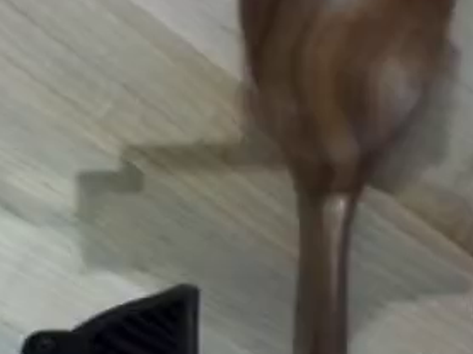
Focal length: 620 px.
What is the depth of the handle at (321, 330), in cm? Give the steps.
True size ≈ 2.2 cm
Endpoints: (295, 329), (346, 331)
Size in pixels = sqrt((346 - 295)^2 + (331 - 329)^2) = 51 px
Depth = focal length * true size / size in pixels = 620 * 2.2 / 51 = 26.7 cm
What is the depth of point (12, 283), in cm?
25.7
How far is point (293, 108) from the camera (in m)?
0.215
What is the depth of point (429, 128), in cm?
23.7
